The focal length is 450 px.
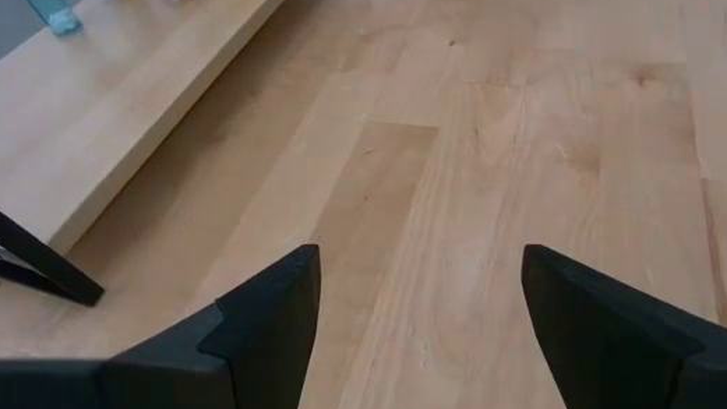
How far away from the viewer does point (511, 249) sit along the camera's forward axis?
216mm

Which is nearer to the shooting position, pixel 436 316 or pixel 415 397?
pixel 415 397

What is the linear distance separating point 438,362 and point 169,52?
268 millimetres

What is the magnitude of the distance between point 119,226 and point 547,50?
0.302 metres

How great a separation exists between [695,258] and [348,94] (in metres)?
0.225

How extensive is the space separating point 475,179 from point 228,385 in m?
0.206

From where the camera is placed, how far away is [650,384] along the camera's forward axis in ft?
0.203

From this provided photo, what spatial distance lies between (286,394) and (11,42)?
3.335m

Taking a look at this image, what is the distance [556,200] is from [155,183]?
243 millimetres

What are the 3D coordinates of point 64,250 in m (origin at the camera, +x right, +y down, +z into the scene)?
(-0.145, 0.022, 0.223)

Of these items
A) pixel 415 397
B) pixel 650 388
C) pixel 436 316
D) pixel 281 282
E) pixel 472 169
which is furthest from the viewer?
pixel 472 169

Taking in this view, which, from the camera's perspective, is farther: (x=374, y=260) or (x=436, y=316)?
(x=374, y=260)

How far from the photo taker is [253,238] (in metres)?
0.252

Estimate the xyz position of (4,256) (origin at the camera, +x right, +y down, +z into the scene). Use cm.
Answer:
(-17.0, 2.4, 21.9)

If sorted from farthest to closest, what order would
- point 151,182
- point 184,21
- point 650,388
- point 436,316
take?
point 184,21 > point 151,182 > point 436,316 > point 650,388

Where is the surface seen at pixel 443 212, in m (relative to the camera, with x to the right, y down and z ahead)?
(0.042, 0.004, 0.237)

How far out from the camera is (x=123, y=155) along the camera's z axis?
0.810 ft

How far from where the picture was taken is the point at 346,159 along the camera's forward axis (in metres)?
0.277

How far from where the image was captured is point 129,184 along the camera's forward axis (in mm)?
300

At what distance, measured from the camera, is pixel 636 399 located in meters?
0.065

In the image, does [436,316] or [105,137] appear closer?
[436,316]

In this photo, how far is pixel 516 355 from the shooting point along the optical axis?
18.5 centimetres

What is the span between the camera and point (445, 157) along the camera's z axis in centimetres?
26.3
